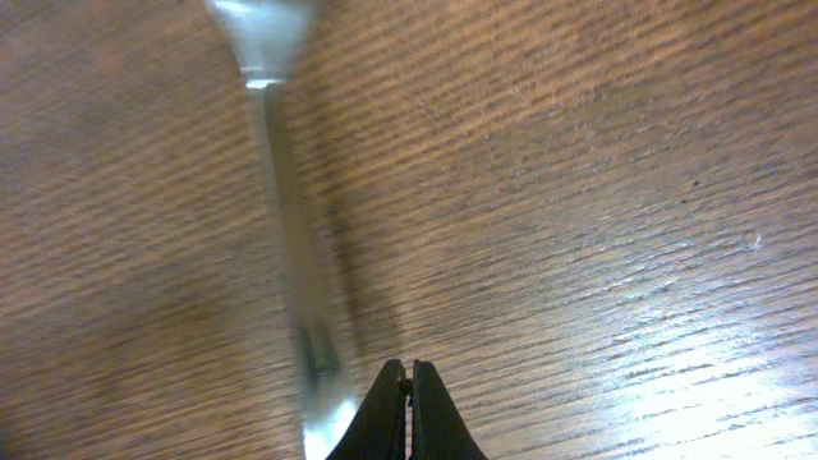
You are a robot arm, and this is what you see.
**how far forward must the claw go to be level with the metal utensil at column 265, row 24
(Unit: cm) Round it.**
The metal utensil at column 265, row 24: 3 cm.

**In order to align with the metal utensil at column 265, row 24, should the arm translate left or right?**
For the metal utensil at column 265, row 24, it's left.

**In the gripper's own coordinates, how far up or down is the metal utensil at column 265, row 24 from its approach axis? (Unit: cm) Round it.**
It's 7 cm up in the gripper's frame.

